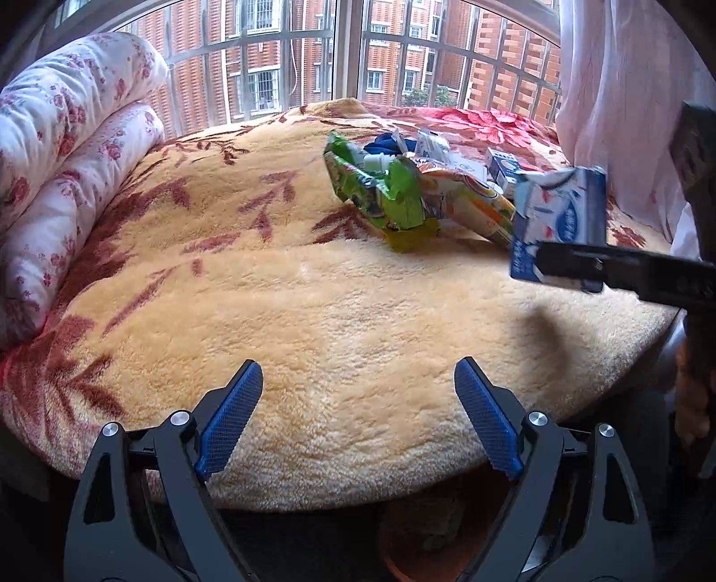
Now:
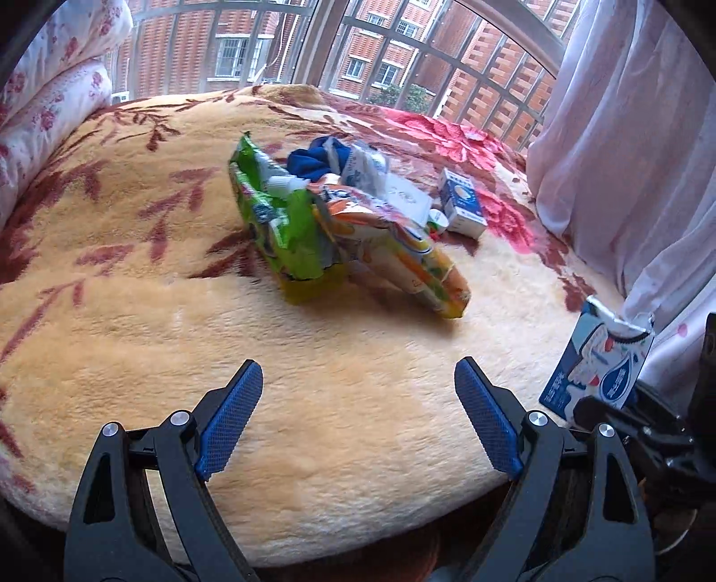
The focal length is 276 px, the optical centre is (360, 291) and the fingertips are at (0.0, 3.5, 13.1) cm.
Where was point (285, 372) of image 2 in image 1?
[406, 297]
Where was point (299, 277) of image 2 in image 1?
[403, 227]
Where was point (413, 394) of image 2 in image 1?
[509, 304]
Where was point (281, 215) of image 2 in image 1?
[380, 181]
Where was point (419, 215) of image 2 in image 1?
[480, 179]
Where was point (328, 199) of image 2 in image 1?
[416, 164]
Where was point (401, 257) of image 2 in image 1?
[476, 203]
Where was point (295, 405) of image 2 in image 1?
[419, 319]
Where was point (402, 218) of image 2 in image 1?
[471, 175]
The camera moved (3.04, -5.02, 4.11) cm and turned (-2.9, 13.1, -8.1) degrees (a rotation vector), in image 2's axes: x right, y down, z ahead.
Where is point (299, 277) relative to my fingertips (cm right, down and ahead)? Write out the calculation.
In image 1: (403, 227)
Lens distortion: small
Without the rotation = (403, 227) rotated by (2.9, -13.1, 8.1) degrees = (349, 215)
Shift in y = 215 - 277 = -62 px
Pixels from centre = 215 - 291 = -76 px
Depth = (focal length * move down - pixels from centre * move ahead) / shift = (276 * (-5.02) - (-76) * 4.11) / (-62) = (-1385.52 - (-312.36)) / (-62) = -1073.16 / (-62) = 17.3 cm
Right of the camera = (x - centre x) * depth / focal length = (299 - 360) * 17.3 / 276 = -3.8 cm
Down from the camera = (y - centre y) * depth / focal length = (277 - 291) * 17.3 / 276 = -0.9 cm
Offset = (right, down, depth) - fingertips = (-3.8, -0.9, 17.3) - (0.0, 3.5, 13.1) = (-3.8, -4.4, 4.2) cm
Would the fingertips close on that exact spot? no
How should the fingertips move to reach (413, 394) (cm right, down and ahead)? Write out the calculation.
In image 1: (509, 304)
Lens distortion: noticeable, but triangulation still works here
Without the rotation = (509, 304) rotated by (2.9, -13.1, 8.1) degrees = (433, 304)
Shift in y = 304 - 394 = -90 px
Pixels from centre = 304 - 291 = 13 px
Depth = (focal length * move down - pixels from centre * move ahead) / shift = (276 * (-5.02) - 13 * 4.11) / (-90) = (-1385.52 - 53.43) / (-90) = -1438.95 / (-90) = 16.0 cm
Right of the camera ≈ 3.3 cm
Down from the camera ≈ 6.4 cm
Offset = (right, down, depth) - fingertips = (3.3, 6.4, 16.0) - (0.0, 3.5, 13.1) = (3.3, 2.9, 2.9) cm
Would the fingertips close on that exact spot? no
